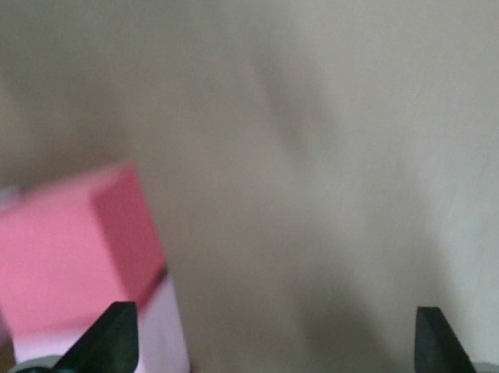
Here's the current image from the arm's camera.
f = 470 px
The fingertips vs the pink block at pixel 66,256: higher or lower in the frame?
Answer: lower
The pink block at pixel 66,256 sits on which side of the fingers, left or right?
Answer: left
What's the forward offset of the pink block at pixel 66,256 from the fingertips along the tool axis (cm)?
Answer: 4.7 centimeters
